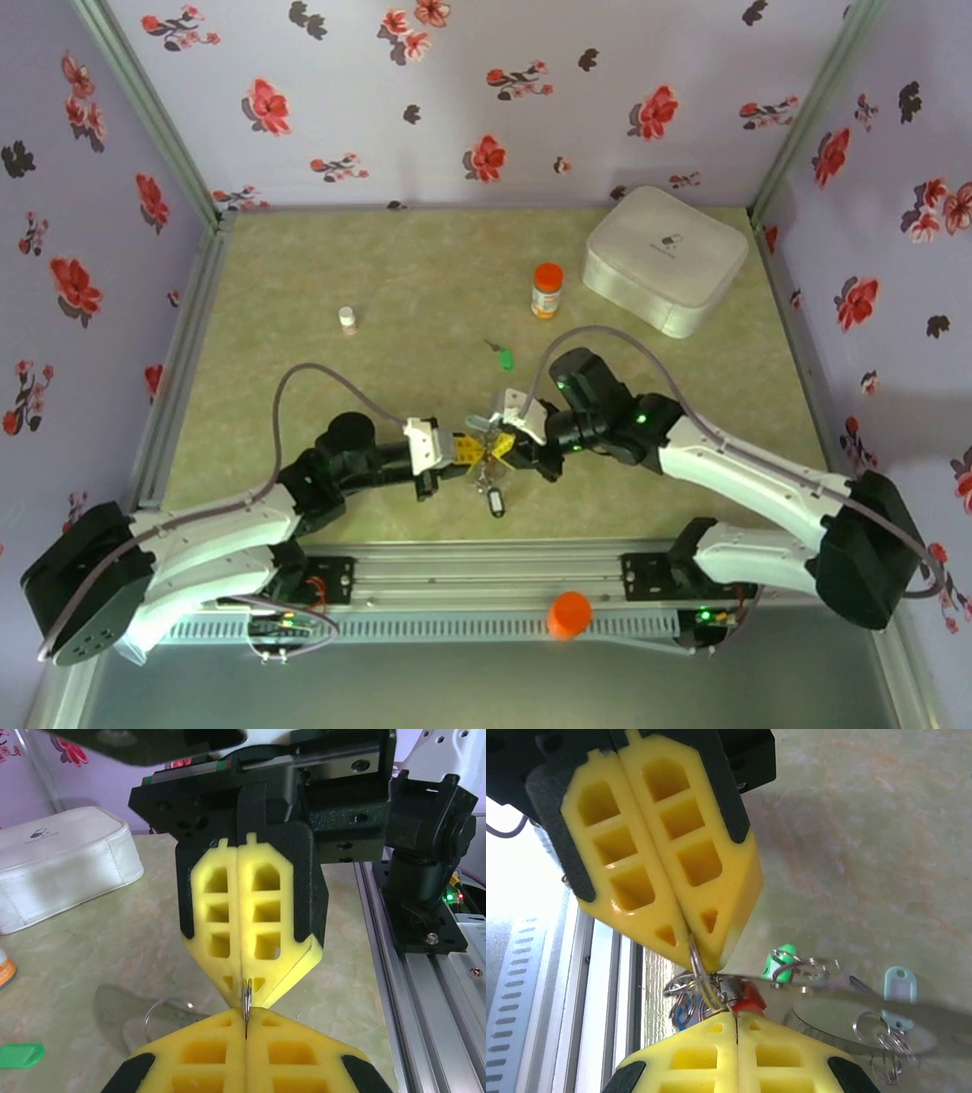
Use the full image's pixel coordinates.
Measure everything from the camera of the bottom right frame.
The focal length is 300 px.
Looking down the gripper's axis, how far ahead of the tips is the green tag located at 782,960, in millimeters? about 131 millimeters
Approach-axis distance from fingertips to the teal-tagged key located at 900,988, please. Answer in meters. about 0.110 meters
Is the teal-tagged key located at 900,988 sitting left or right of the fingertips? right
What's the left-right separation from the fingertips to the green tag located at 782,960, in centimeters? right by 4.0 centimeters
